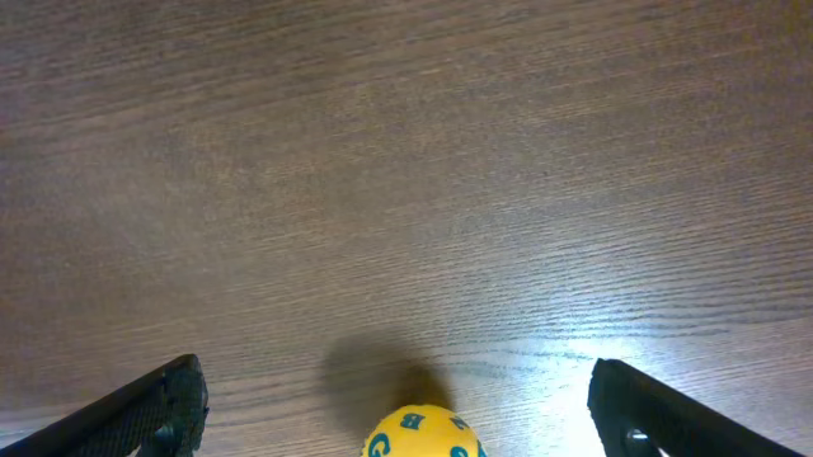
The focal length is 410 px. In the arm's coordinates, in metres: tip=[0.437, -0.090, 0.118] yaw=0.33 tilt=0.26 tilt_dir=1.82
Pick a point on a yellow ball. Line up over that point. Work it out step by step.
Yellow ball: pixel (422, 432)
Where the gripper would land: (398, 252)
Gap right in the image ≈ 0.012 m
Gap up in the image ≈ -0.077 m
Image right, in the arm's axes = (cos(yaw), sin(yaw)) = (cos(0.33), sin(0.33)) = (0.946, 0.324)
Image up, in the arm's axes = (-sin(yaw), cos(yaw)) = (-0.324, 0.946)
Move = gap right × image right + gap up × image up = 0.012 × (0.946, 0.324) + (-0.077) × (-0.324, 0.946) = (0.036, -0.069) m
Target = tip + move = (0.437, -0.090) + (0.036, -0.069) = (0.473, -0.159) m
Length of the move = √(0.036² + (-0.069)²) = 0.078 m
Lined up before the move (within 0.02 m)? 0.078 ≥ 0.02, so no
